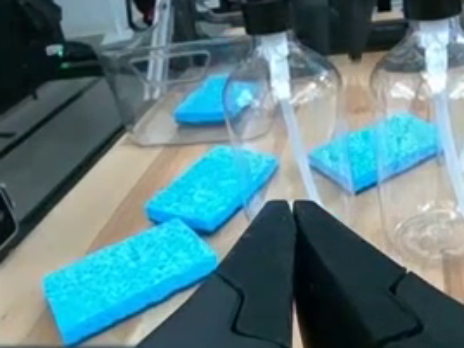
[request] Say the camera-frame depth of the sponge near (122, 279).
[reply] 353 mm
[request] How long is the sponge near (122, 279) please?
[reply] 102 mm
